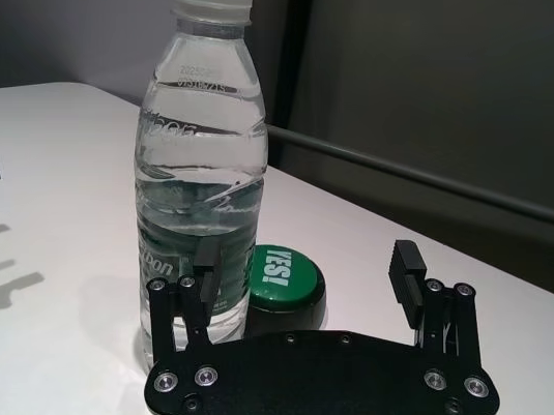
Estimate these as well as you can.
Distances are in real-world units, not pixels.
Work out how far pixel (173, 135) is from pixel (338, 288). ~21.3 cm
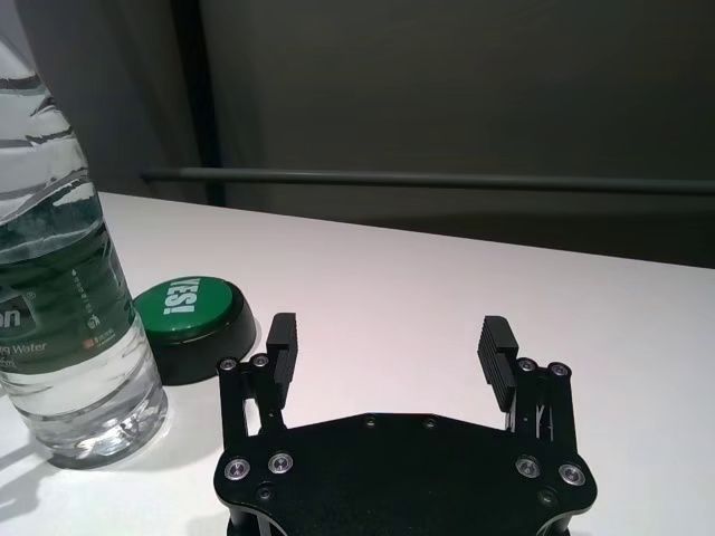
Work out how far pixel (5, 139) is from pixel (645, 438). ~32.8 cm
